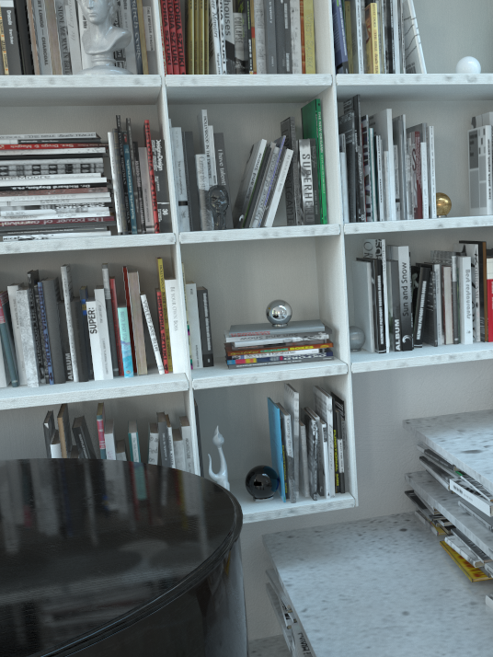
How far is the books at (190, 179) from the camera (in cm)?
218.6
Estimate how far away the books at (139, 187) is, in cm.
216.0
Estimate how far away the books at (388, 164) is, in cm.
230.7
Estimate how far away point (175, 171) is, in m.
2.169
